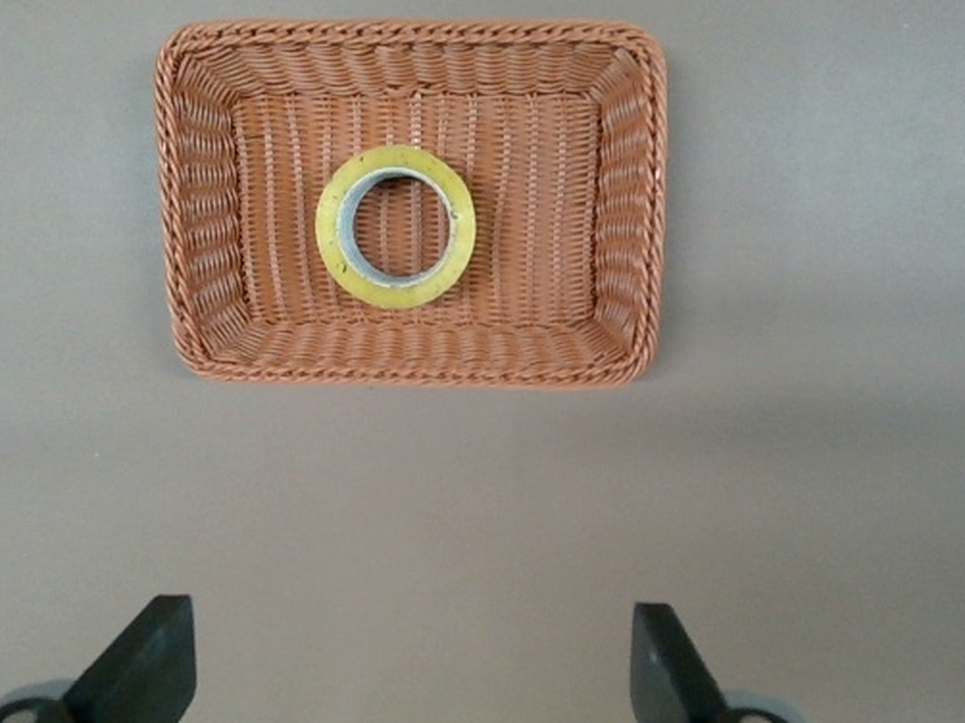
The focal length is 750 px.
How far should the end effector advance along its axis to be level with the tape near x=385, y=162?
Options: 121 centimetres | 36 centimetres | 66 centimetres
36 centimetres
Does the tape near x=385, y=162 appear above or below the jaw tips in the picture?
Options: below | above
above
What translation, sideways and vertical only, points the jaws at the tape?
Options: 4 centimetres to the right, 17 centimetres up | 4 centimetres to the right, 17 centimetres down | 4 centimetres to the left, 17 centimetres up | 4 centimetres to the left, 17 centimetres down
4 centimetres to the left, 17 centimetres up
